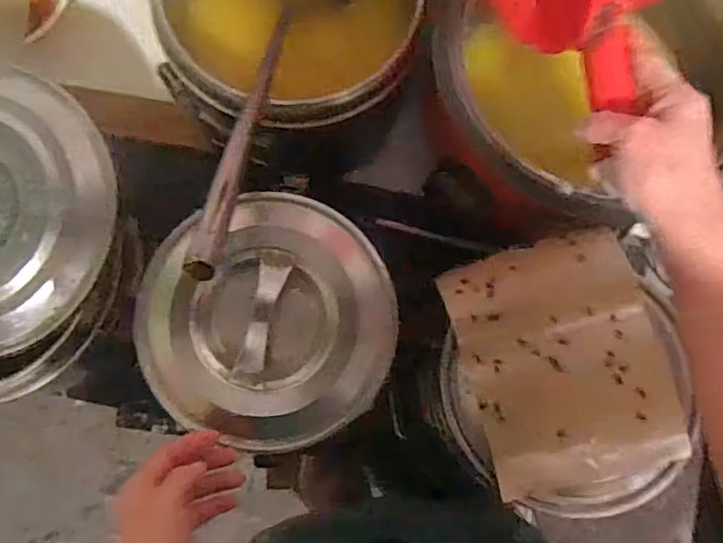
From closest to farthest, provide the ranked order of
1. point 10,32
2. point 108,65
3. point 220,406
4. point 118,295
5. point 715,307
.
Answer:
1. point 715,307
2. point 220,406
3. point 118,295
4. point 10,32
5. point 108,65

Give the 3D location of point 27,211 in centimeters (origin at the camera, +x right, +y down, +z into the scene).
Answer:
(-28.7, -5.2, 50.8)

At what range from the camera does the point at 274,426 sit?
0.51 meters

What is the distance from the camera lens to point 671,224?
36.5cm

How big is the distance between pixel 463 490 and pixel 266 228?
295 mm

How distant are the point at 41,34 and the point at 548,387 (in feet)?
2.40

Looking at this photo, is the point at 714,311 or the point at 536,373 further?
the point at 536,373

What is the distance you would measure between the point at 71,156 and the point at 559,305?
0.44 m

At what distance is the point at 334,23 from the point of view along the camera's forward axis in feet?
2.18

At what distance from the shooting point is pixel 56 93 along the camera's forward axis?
0.53 meters

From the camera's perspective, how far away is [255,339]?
1.630 feet

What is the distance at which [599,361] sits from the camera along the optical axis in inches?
20.44

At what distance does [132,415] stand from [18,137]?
369 millimetres

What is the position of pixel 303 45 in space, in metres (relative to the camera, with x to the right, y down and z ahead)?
(-0.065, -0.253, 0.675)

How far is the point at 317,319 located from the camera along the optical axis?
1.679 feet

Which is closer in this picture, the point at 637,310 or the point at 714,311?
the point at 714,311

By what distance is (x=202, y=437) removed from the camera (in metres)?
0.46

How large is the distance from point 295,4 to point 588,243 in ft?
1.29

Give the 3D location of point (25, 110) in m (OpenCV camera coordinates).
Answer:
(-0.296, -0.141, 0.520)

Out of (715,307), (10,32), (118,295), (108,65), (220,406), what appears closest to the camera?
(715,307)

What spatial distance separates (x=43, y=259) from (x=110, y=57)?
43.9cm

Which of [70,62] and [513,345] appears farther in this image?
[70,62]

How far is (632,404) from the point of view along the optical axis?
511 mm
